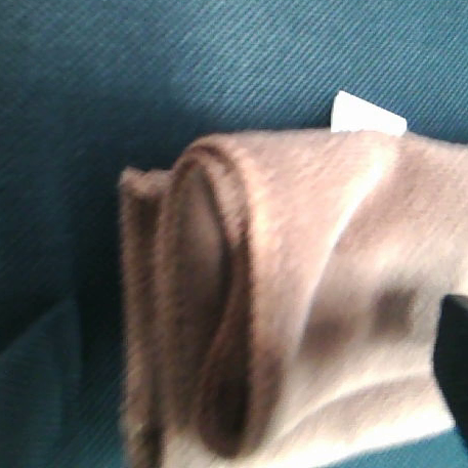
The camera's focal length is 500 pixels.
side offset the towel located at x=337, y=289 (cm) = right: 1.8
